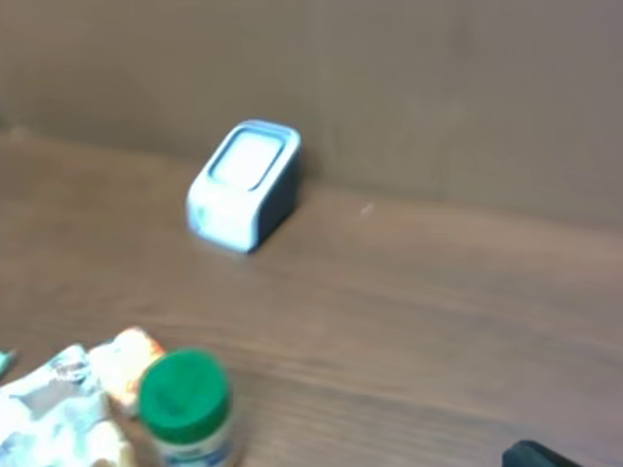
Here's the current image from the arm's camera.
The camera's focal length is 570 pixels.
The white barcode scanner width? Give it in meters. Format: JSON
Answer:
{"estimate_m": 0.15}
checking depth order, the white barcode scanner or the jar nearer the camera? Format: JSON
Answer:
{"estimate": "jar"}
